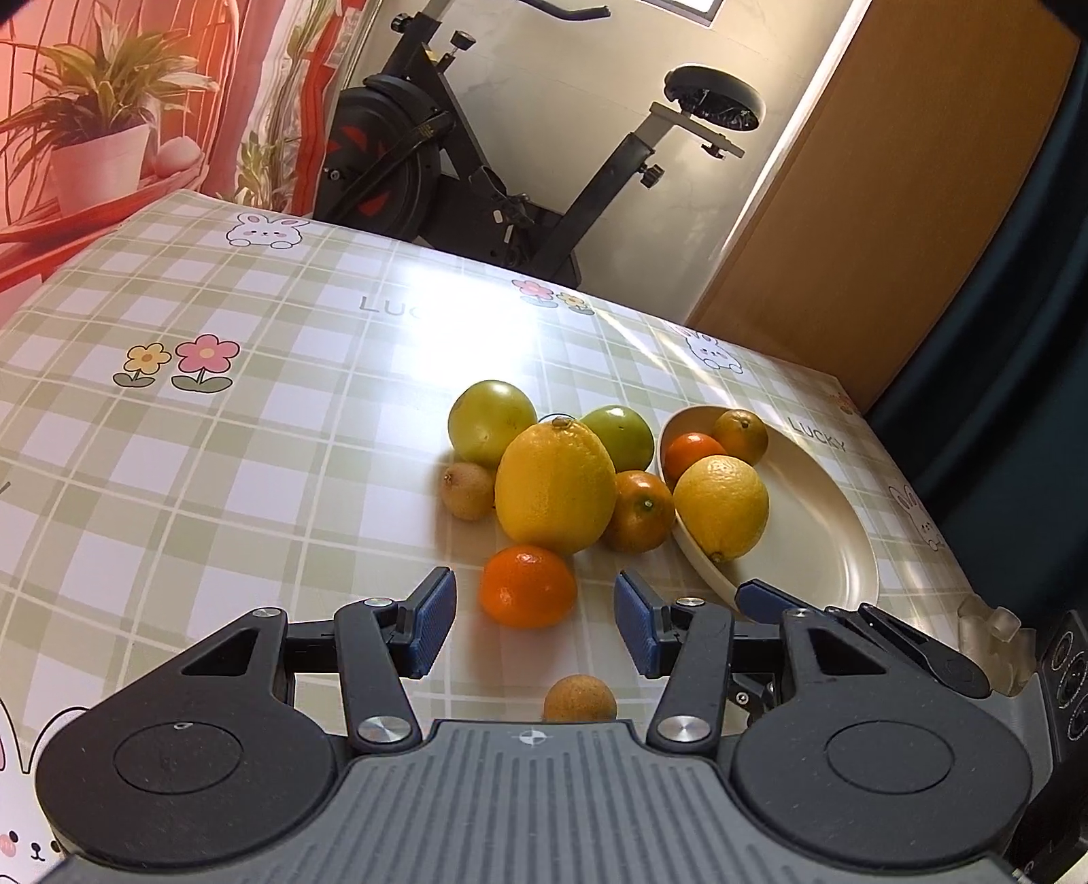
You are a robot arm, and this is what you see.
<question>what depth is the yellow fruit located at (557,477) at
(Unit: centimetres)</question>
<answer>21.0cm</answer>
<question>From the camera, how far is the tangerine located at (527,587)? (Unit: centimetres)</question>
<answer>19.9cm</answer>
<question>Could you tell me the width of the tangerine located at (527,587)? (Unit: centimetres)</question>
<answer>4.0cm</answer>
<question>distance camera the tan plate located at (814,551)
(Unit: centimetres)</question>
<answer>32.2cm</answer>
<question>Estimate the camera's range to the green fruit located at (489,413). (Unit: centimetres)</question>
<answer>24.3cm</answer>
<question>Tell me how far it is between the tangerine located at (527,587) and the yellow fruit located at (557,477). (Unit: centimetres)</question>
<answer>4.7cm</answer>
